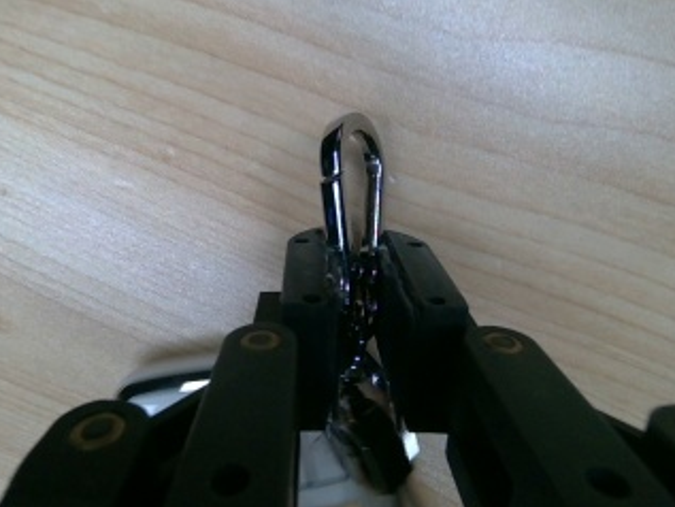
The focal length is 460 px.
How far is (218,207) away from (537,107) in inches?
3.03

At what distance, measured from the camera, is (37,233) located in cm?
10.7

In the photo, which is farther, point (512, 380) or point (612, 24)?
point (612, 24)

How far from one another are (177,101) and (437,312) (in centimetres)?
7.4

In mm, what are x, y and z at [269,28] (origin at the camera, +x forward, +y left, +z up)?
(101, 15, 50)

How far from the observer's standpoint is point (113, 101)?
10.3 cm

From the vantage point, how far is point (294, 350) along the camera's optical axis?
0.07m

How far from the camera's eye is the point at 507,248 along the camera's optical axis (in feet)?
0.37

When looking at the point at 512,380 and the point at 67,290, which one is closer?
the point at 512,380

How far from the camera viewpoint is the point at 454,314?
2.93 inches

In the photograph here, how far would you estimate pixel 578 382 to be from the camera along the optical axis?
121 millimetres

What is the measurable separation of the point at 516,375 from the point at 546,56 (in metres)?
0.08

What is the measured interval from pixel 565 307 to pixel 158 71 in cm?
11.2

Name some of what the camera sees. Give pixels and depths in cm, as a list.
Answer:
- shiny metal carabiner clip (352,175): 10.6 cm

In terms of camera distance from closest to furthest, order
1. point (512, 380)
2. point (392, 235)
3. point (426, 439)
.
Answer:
point (512, 380), point (392, 235), point (426, 439)

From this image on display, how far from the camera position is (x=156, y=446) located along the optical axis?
60 millimetres

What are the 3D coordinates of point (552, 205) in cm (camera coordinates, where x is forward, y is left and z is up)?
(11.2, -5.1, 1.1)

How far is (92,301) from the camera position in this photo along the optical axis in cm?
11.1
